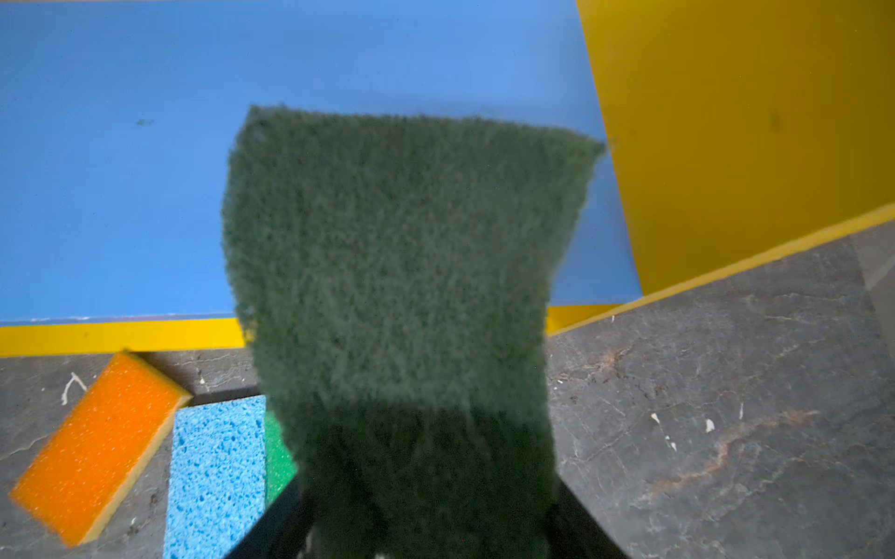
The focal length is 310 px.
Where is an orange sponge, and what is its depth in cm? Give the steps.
Pixel: (82, 474)
Edges: (63, 422), (138, 476)
Span in pixels = sqrt((138 - 63)^2 + (476 - 422)^2) = 92 px
True span ≈ 7.4 cm
Depth = focal length * true span / span in pixels = 310 * 7.4 / 92 = 24.9 cm
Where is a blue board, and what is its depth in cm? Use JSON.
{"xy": [132, 84], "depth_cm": 19.0}
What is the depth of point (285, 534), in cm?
6.2
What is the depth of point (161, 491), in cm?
25.8
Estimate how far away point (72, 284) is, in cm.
15.7
